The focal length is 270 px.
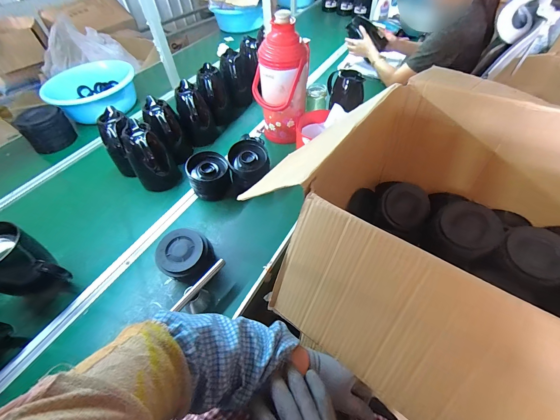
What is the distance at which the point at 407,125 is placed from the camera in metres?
0.707

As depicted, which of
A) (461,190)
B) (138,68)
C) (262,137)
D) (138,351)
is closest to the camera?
(138,351)

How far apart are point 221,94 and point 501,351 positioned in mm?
1086

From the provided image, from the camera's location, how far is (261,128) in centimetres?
109.2

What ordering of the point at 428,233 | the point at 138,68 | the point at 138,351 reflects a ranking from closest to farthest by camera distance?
1. the point at 138,351
2. the point at 428,233
3. the point at 138,68

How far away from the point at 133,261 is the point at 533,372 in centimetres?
80.6

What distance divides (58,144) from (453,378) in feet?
4.683

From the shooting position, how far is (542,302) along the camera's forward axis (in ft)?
1.655

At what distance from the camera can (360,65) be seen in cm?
139.1

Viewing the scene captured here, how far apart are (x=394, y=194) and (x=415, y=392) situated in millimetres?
464

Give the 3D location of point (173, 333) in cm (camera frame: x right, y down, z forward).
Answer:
(-12.9, 14.9, 32.6)

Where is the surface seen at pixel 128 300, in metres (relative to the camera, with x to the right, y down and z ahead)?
(-0.374, 0.224, 0.666)

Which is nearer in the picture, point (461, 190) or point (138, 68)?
point (461, 190)

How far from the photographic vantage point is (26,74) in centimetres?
187.9

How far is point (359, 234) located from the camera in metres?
0.379

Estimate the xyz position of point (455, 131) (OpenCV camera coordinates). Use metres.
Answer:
(0.428, -0.190, 0.655)

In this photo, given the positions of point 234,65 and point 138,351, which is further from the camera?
point 234,65

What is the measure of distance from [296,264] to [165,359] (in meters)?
0.226

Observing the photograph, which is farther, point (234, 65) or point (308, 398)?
point (234, 65)

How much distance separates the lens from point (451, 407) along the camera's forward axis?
332mm

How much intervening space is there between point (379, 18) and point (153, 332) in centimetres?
211.2

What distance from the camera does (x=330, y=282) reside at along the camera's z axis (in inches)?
16.24

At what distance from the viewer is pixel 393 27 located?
63.45 inches
